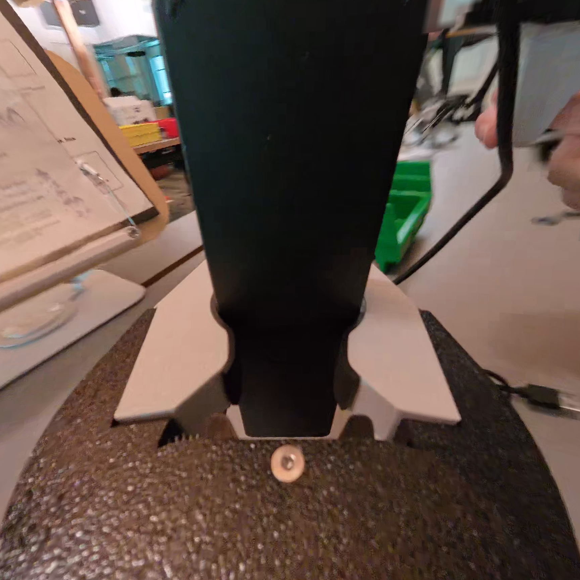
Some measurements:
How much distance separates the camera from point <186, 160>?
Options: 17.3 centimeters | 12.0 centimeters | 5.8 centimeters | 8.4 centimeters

5.8 centimeters

